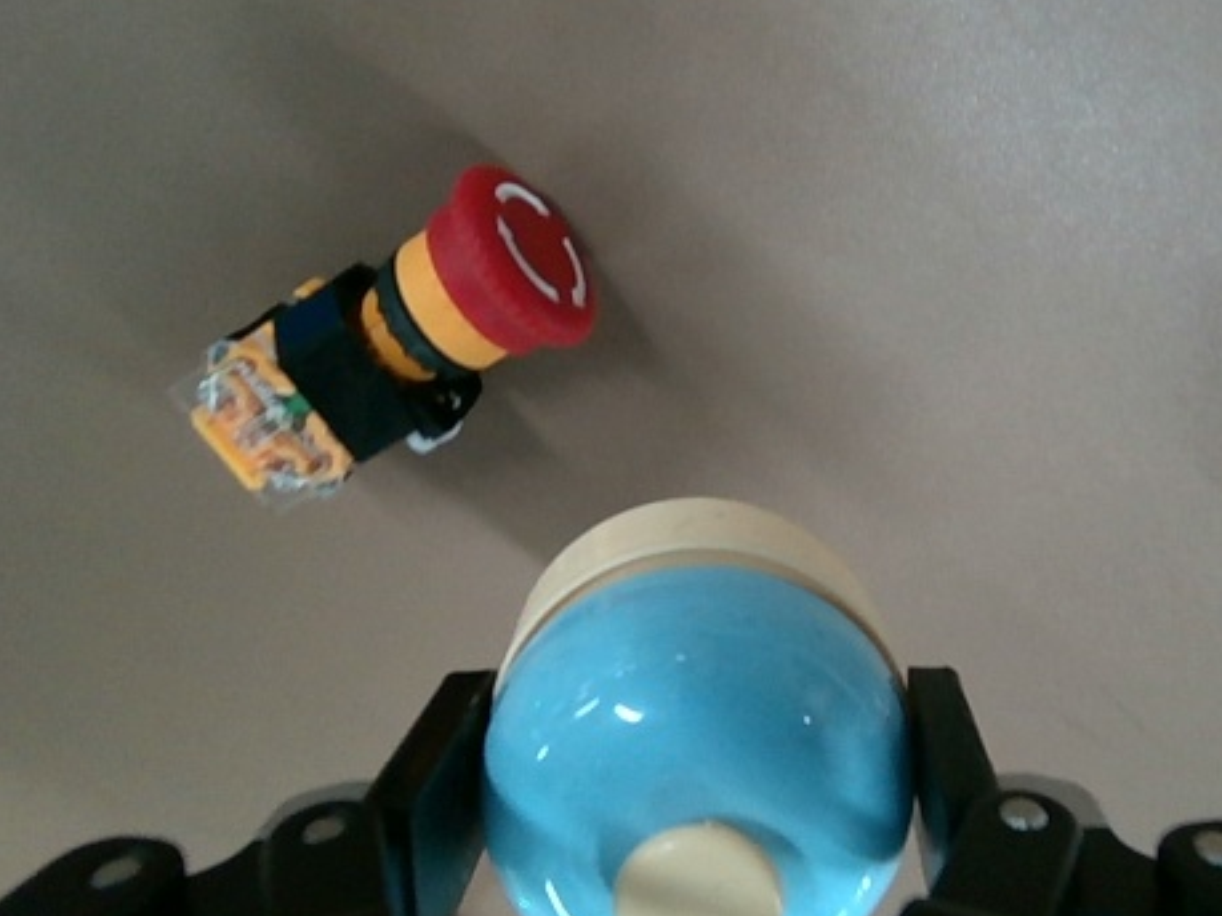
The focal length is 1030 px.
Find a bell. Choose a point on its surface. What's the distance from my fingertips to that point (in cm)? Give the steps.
Where the fingertips would meet: at (699, 712), depth ≈ 16.4 cm
Bell: at (698, 722), depth ≈ 12.2 cm
Ahead = object depth - fingertip depth = 12.2 - 16.4 = -4.2 cm
Right of the fingertips ≈ 0.3 cm
Down from the fingertips ≈ -1.4 cm
Distance = √(ahead² + right² + down²) = √((-4.2)² + 0.3² + (-1.4)²) = 4.4 cm
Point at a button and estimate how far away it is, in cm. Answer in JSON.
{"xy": [483, 294], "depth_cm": 18.3}
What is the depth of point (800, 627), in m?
0.13
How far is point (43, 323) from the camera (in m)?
0.22
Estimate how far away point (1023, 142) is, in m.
0.21
